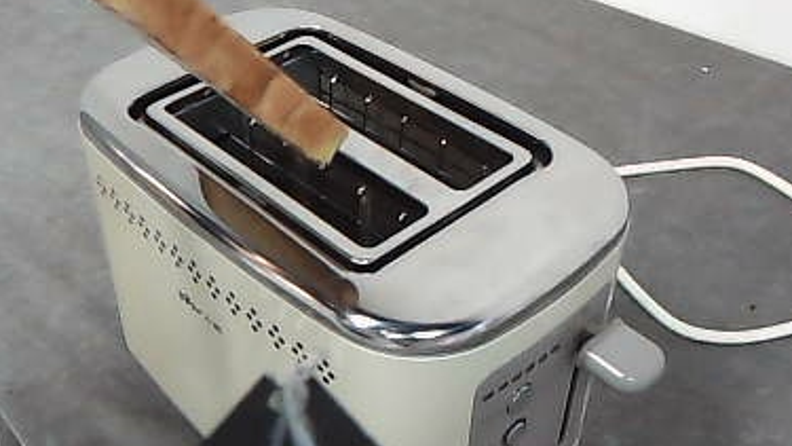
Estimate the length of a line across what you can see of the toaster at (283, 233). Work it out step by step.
Physical size: about 25.9 cm
Endpoints: (82, 143), (631, 390)
Apparent size = sqrt((631 - 82)^2 + (390 - 143)^2) = 602 px
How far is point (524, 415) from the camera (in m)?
0.386
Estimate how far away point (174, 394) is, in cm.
49.9
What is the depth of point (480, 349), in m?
0.336
